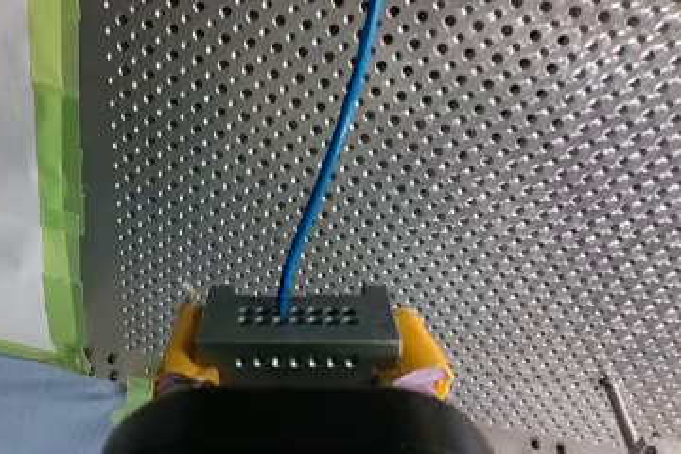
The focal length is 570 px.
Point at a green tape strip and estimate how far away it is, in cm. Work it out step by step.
Position in the image: (57, 146)
Opposite edges: (39, 186), (81, 185)
Apparent size = sqrt((81 - 39)**2 + (186 - 185)**2) = 42 px
Real size ~ 4.1 cm
Depth = focal length * real size / apparent size = 570 * 4.1 / 42 = 55.6 cm
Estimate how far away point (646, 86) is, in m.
0.411
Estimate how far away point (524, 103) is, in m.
0.433
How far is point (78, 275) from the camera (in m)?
0.603
